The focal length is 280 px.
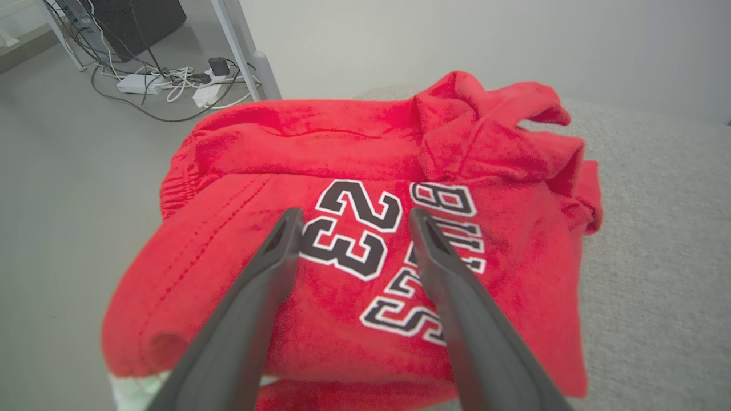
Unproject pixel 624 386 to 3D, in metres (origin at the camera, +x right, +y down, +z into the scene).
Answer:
(0.125, 0.091, 0.125)

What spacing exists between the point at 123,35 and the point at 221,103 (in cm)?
72.8

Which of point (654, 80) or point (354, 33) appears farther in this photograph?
point (354, 33)

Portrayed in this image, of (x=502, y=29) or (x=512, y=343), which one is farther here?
(x=502, y=29)

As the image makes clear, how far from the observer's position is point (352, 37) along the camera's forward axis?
58.7 centimetres

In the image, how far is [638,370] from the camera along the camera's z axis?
0.420 feet

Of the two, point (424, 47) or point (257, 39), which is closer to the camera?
point (424, 47)

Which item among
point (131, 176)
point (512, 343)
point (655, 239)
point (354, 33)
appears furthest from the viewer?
point (131, 176)

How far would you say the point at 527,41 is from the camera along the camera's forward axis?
0.46m

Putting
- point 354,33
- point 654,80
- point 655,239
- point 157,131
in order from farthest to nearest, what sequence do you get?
point 157,131, point 354,33, point 654,80, point 655,239

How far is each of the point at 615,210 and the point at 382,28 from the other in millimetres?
516

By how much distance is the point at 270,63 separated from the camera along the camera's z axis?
74.4cm

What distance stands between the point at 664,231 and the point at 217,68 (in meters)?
1.56

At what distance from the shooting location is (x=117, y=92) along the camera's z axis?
1360 mm

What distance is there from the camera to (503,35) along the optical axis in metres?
0.47

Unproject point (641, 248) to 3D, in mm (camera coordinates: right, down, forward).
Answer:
(173, 31, 166)

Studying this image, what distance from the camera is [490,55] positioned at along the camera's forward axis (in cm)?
50.0

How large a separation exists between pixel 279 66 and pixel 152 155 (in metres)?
0.64

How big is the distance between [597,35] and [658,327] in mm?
468

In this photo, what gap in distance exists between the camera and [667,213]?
0.18 metres

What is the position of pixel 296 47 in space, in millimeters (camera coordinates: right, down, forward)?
(-161, -362, 667)

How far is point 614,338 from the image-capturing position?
139mm
